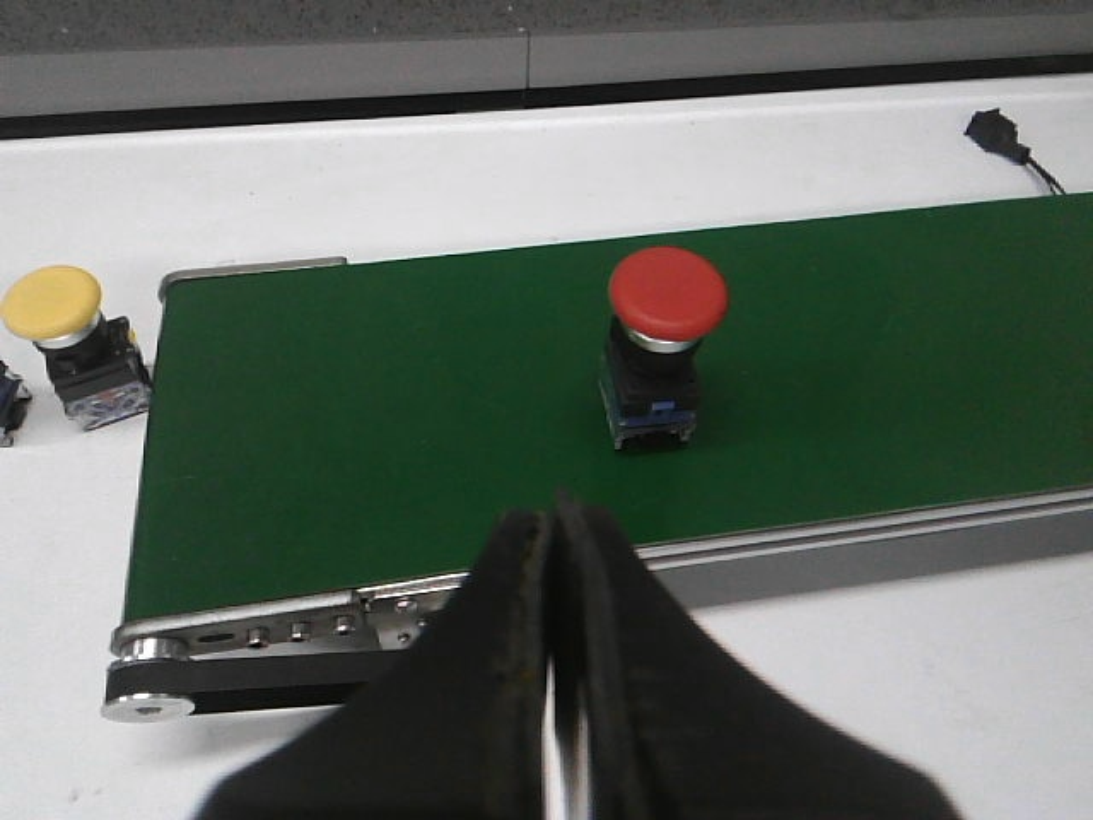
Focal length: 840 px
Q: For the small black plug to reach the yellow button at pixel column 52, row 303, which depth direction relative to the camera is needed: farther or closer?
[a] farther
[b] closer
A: [b]
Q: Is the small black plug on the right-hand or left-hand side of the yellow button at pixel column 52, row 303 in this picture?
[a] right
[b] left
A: [a]
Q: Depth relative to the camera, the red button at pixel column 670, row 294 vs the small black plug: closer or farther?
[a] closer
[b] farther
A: [a]
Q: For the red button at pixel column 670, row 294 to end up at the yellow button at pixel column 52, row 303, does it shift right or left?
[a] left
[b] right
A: [a]
